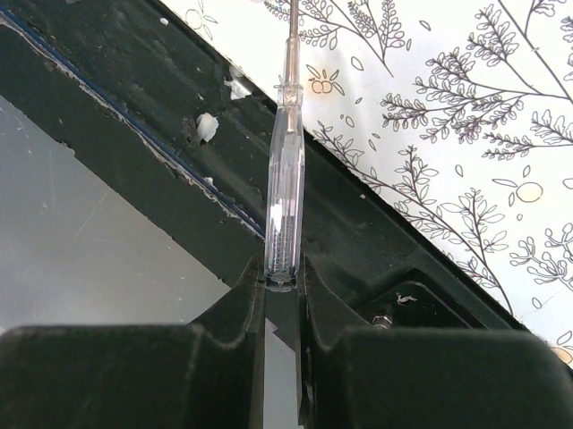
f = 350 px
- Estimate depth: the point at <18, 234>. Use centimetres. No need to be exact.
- 31cm.
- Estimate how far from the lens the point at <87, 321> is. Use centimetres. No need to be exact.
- 35cm.
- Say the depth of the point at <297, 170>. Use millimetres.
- 130mm.
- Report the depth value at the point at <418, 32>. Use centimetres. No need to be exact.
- 13cm.
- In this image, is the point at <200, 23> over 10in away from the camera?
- No.
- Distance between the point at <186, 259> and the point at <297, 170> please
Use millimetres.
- 141mm.
